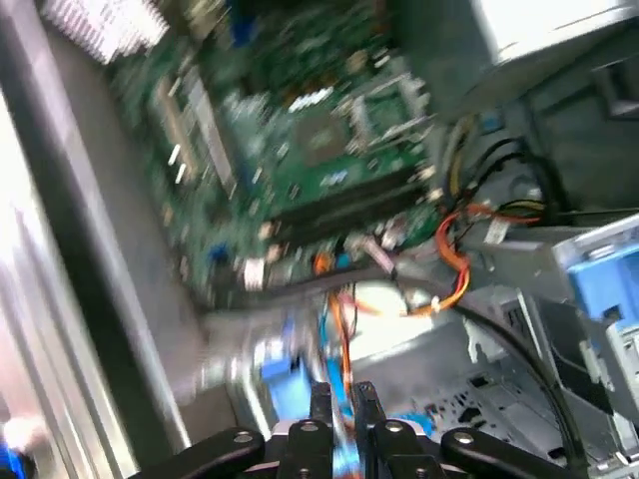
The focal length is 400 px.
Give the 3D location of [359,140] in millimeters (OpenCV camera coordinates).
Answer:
(36, -93, 355)

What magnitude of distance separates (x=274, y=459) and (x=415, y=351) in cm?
29.9

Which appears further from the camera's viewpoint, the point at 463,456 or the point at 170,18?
the point at 170,18

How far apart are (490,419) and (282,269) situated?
8.36 inches

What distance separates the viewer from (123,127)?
13.67 inches

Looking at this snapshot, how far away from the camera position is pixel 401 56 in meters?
0.349

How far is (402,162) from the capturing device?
0.358 m

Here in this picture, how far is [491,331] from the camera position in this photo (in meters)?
0.269

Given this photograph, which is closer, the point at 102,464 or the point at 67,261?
the point at 67,261

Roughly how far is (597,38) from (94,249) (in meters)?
0.313

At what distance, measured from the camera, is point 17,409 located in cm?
37.4

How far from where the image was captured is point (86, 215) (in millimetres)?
203

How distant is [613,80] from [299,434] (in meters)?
0.251

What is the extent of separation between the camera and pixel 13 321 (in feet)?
1.224

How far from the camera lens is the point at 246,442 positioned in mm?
103

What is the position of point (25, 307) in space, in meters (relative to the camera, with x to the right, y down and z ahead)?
(-0.281, 0.061, 0.373)

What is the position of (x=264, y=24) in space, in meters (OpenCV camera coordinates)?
(-0.050, -0.197, 0.351)

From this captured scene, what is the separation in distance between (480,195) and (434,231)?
60mm

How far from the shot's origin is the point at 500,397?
339 mm

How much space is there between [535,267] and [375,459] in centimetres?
18.9

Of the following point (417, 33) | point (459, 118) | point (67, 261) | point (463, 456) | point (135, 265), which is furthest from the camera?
point (459, 118)

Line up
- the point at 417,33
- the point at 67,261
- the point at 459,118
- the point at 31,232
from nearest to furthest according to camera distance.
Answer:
1. the point at 67,261
2. the point at 417,33
3. the point at 459,118
4. the point at 31,232

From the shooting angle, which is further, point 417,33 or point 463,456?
point 417,33
